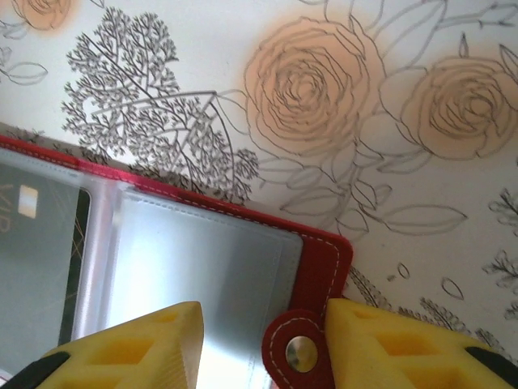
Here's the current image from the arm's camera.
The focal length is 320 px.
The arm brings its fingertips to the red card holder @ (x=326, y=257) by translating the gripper 0.018 m right, 0.015 m up and 0.007 m forward.
